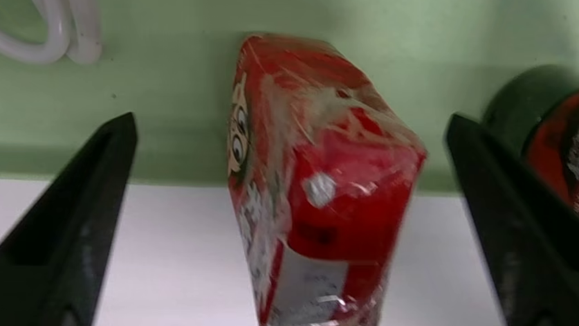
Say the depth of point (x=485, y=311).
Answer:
24.2 cm
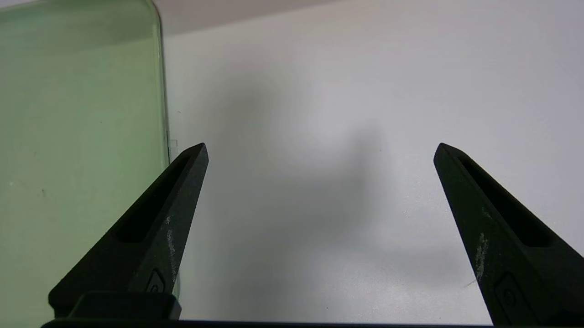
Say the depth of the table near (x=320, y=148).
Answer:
21.4 cm
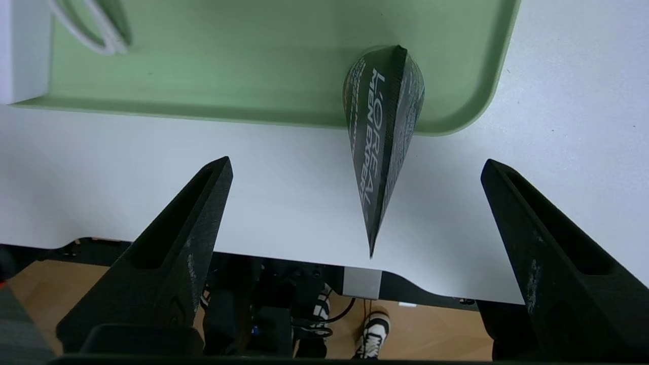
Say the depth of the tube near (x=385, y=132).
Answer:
12.2 cm
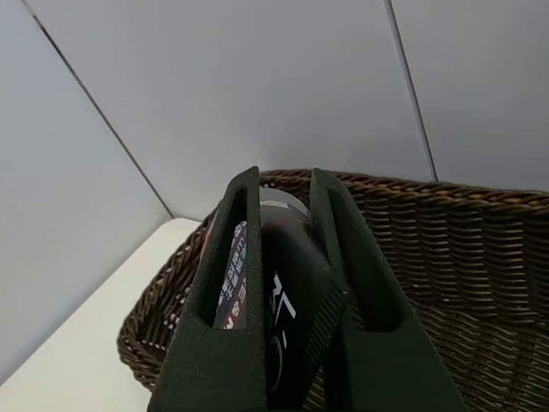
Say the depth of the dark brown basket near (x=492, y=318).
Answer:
33.3 cm
